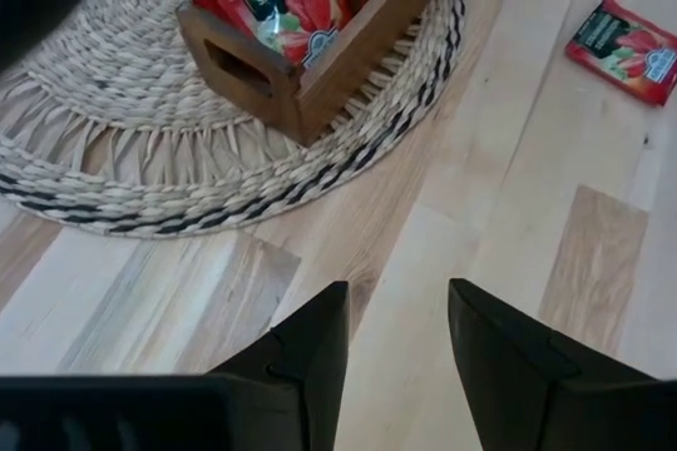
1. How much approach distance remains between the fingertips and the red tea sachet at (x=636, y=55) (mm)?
204 mm
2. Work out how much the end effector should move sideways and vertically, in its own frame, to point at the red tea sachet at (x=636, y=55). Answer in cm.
17.5 cm right / 7.3 cm up
